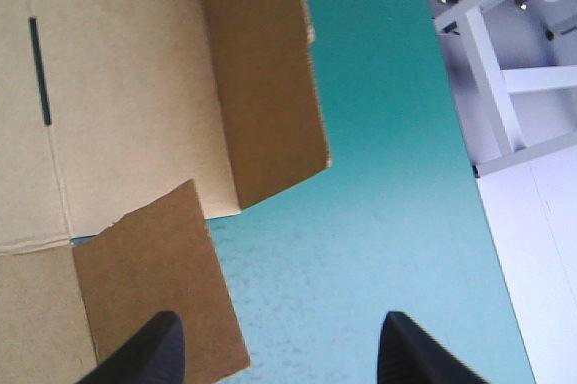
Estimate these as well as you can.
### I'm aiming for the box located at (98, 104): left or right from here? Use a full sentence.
The box located at (98, 104) lies to the gripper's left.

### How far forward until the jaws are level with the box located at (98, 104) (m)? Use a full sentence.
In the gripper's forward direction, the gap from the tips to the box located at (98, 104) measures 0.176 meters.

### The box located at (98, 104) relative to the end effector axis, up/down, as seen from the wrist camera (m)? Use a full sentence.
Viewed through the wrist-mounted camera, the box located at (98, 104) is displaced vertically from the gripper's boresight by 0.034 meters up.

